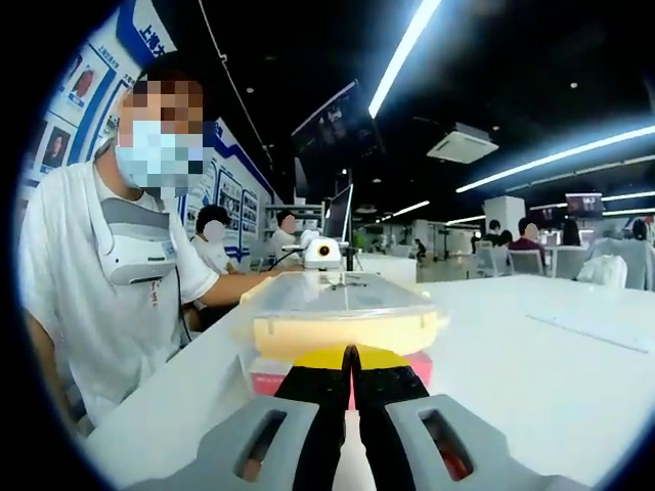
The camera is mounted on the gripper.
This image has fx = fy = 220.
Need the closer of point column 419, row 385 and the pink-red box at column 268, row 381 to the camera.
point column 419, row 385

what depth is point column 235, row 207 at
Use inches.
approximately 125.4 in

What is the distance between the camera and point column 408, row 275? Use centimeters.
approximately 217.4 cm

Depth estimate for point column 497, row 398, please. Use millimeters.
approximately 126 mm

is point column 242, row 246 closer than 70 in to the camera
nope

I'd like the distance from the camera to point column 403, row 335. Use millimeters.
approximately 134 mm

